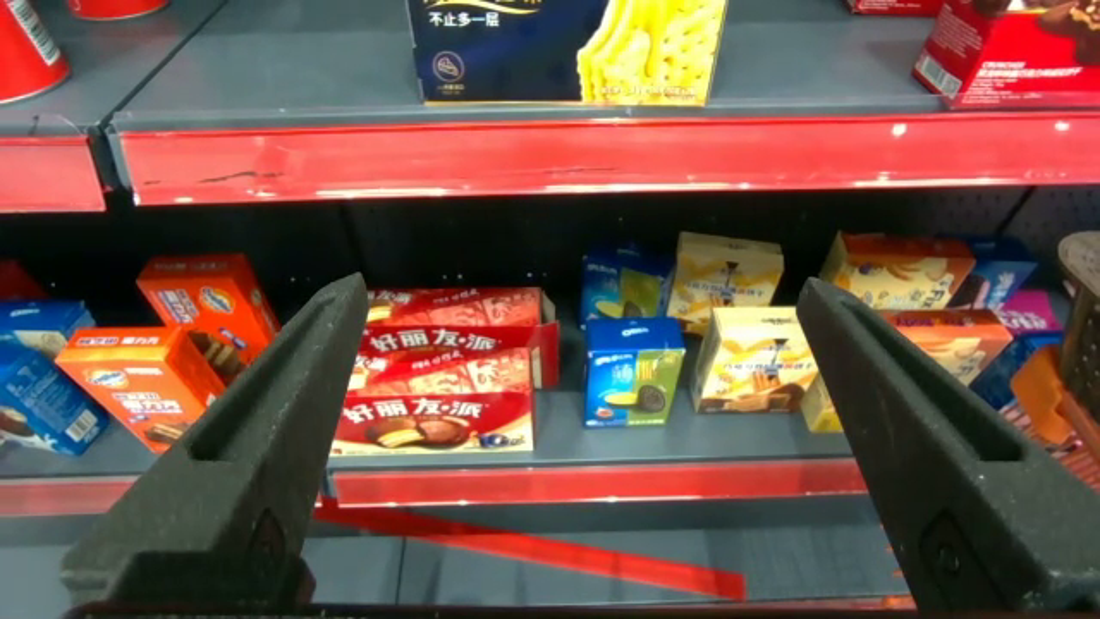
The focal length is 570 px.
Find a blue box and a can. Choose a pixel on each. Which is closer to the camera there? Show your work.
Blue box: at (636, 344), depth ≈ 56.9 cm
Can: at (36, 67), depth ≈ 33.1 cm
Compare the depths: 33.1 < 56.9
Closer: can
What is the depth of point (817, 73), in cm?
35.4
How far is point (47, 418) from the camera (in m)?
0.581
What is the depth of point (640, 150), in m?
0.326
